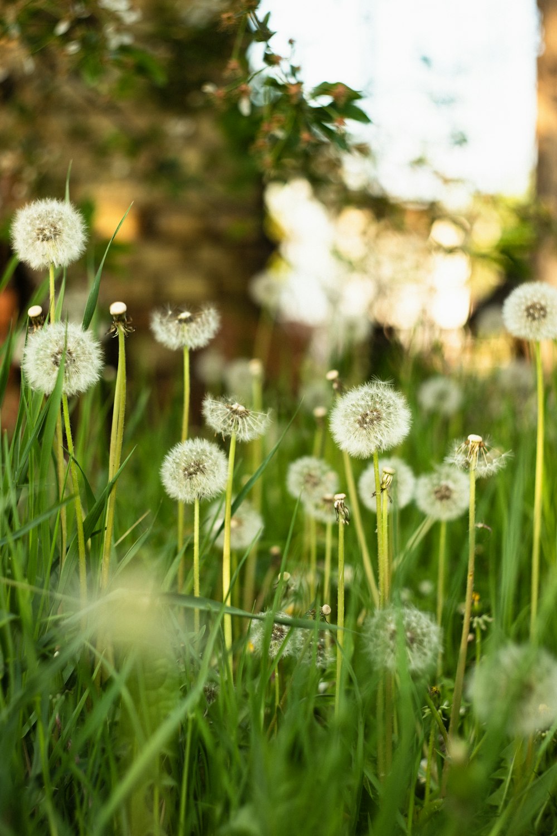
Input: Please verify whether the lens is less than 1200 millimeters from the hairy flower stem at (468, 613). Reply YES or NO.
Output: YES
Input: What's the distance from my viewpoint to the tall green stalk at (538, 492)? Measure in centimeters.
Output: 59.5 centimeters
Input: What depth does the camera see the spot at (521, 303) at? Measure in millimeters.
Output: 643 millimeters
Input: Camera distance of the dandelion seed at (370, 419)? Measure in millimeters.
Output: 546 millimeters
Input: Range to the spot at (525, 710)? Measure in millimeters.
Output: 487 millimeters
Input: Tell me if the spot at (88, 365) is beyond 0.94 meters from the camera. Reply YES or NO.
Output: NO
